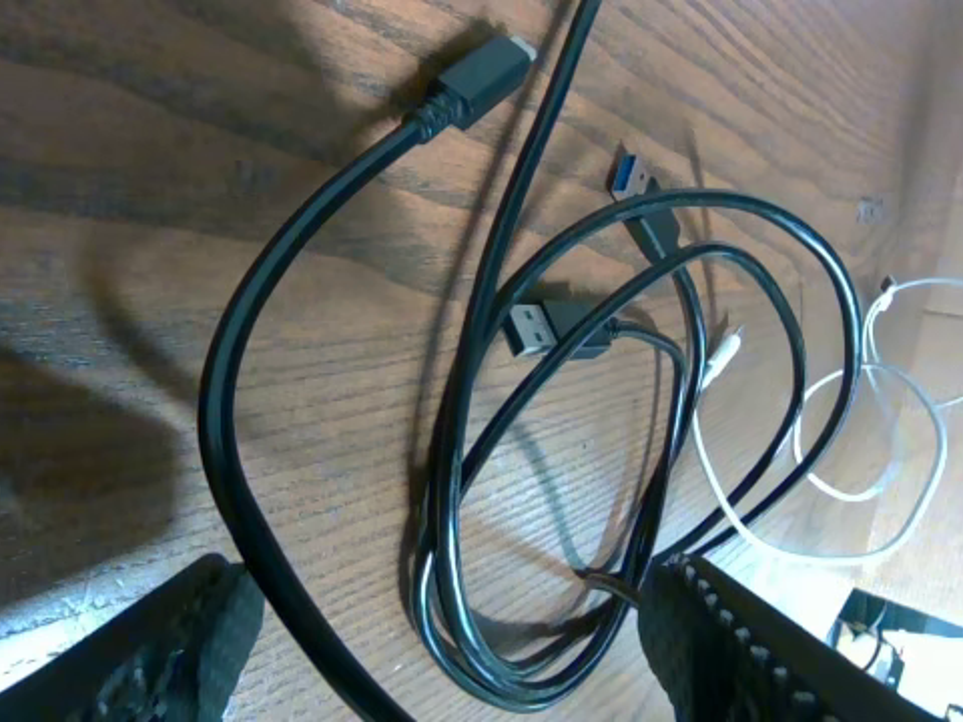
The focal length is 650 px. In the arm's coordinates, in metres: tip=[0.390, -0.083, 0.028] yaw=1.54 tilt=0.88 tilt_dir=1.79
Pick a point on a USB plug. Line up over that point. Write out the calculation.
USB plug: pixel (540, 327)
Where the gripper would land: (290, 508)
Error right in the image ≈ 0.072 m
Error up in the image ≈ 0.023 m
Image right, in the arm's axes = (cos(yaw), sin(yaw)) = (cos(1.54), sin(1.54)) = (0.031, 1.000)
Image up, in the arm's axes = (-sin(yaw), cos(yaw)) = (-1.000, 0.031)
Move = error right · image right + error up · image up = 0.072 · (0.031, 1.000) + 0.023 · (-1.000, 0.031) = (-0.021, 0.073) m
Target = tip + move = (0.390, -0.083) + (-0.021, 0.073) = (0.369, -0.010) m
Length of the move = √((-0.021)² + 0.073²) = 0.076 m
Lined up before the move (within 0.02 m)? 0.076 ≥ 0.02, so no
